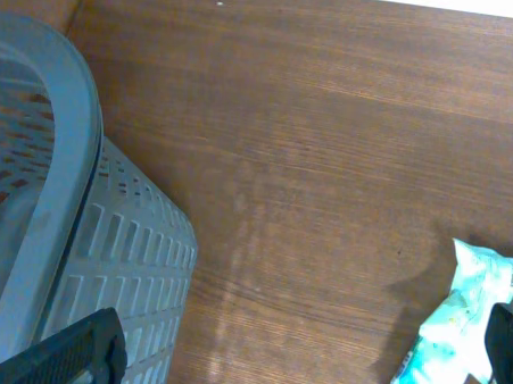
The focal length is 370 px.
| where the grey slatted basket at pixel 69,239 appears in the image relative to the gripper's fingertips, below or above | above |
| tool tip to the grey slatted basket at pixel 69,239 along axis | 5.9 cm |
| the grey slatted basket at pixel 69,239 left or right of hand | left |
